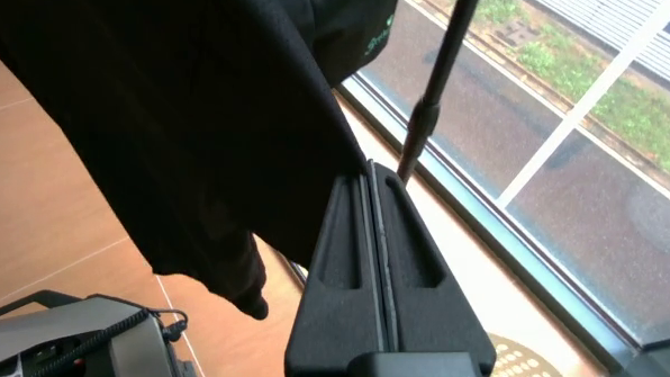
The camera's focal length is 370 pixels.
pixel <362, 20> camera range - 23.0 inches.
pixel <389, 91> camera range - 56.9 inches.
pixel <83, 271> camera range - 41.8 inches.
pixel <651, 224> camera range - 35.0 inches.
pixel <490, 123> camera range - 43.9 inches.
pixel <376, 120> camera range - 56.5 inches.
